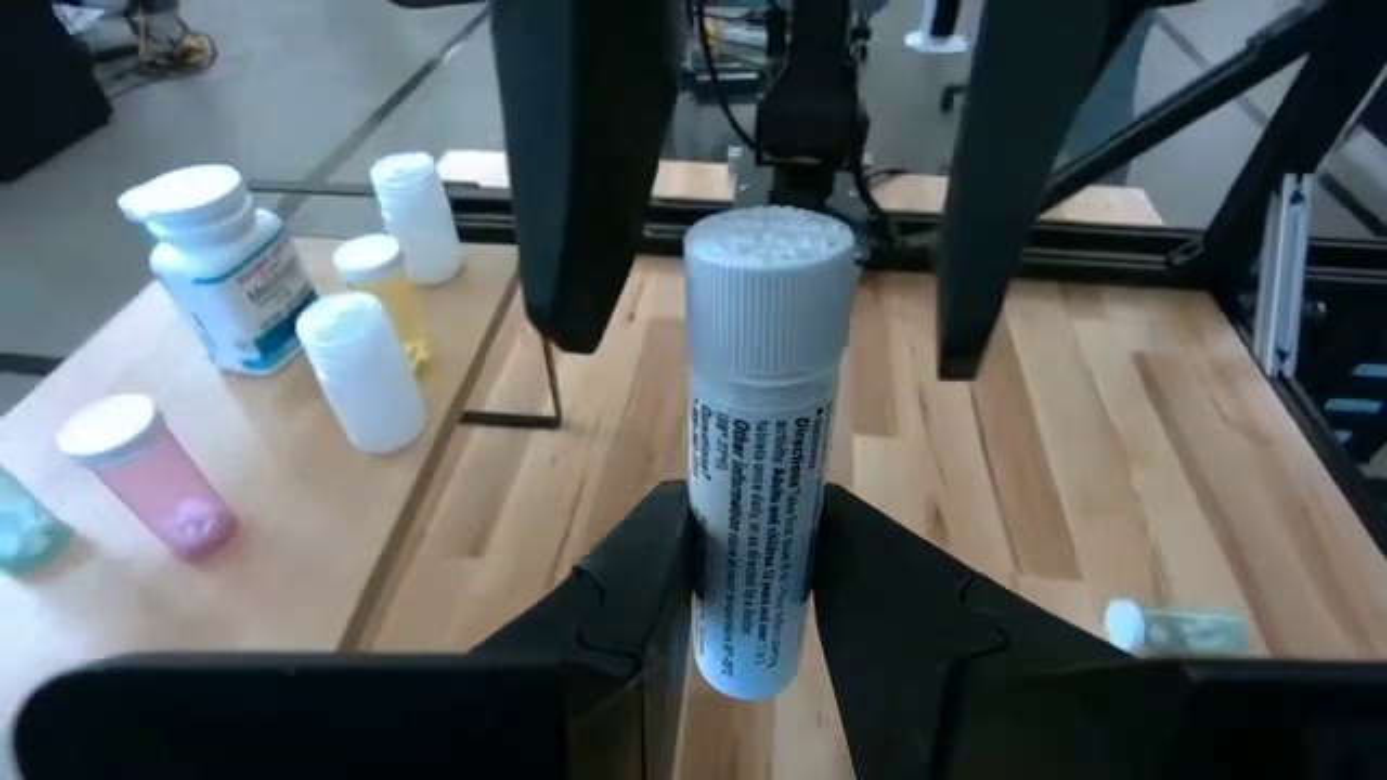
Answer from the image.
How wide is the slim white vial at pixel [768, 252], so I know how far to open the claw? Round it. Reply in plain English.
From the image, the width of the slim white vial at pixel [768, 252] is estimated at 0.02 metres.
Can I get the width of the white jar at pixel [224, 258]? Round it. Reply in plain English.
To grasp the white jar at pixel [224, 258], the gripper must open about 0.05 metres.
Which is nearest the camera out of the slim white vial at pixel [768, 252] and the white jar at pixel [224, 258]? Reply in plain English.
Between the slim white vial at pixel [768, 252] and the white jar at pixel [224, 258], the one that comes first in depth is the slim white vial.
